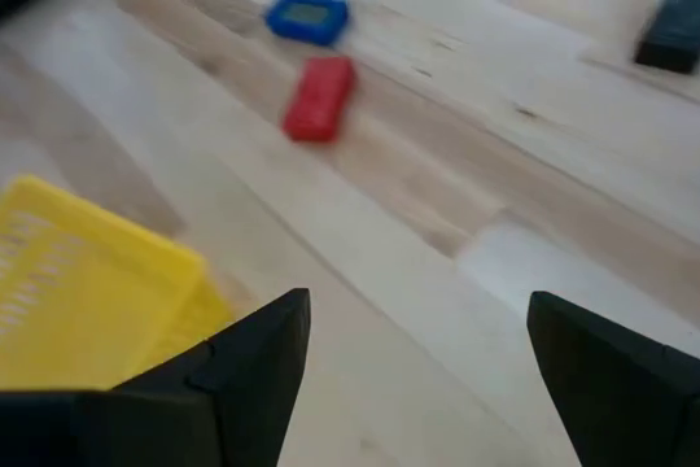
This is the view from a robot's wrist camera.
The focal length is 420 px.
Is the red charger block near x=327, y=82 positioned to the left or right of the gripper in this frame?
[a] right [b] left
b

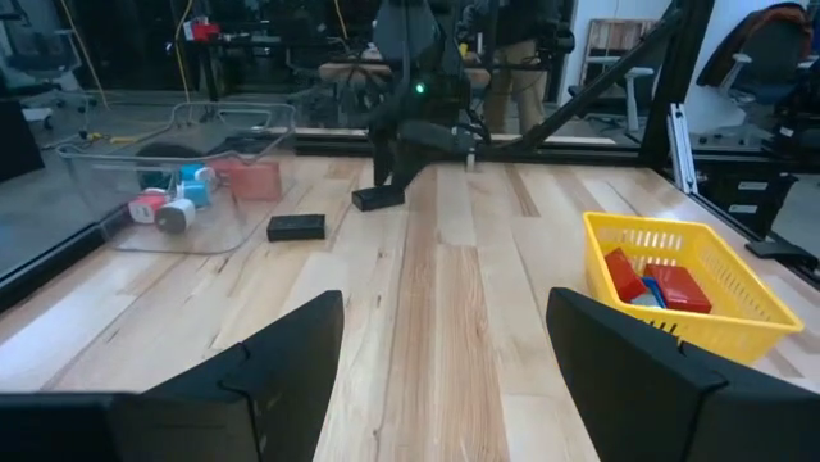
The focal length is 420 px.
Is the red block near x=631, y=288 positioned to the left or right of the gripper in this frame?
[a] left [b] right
b

